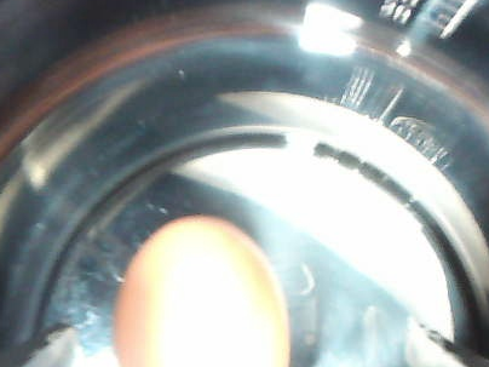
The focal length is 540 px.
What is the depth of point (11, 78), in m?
0.122
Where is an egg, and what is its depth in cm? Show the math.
Location: (200, 317)
Opposite edges: (114, 342), (288, 342)
Size in pixels = 288 − 114 = 174 px
Physical size ≈ 3.9 cm
Distance from the camera = focal length × physical size ÷ size in pixels = 540 × 3.9 ÷ 174 = 12.1 cm
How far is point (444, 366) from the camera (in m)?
0.100
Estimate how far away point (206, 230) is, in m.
0.122
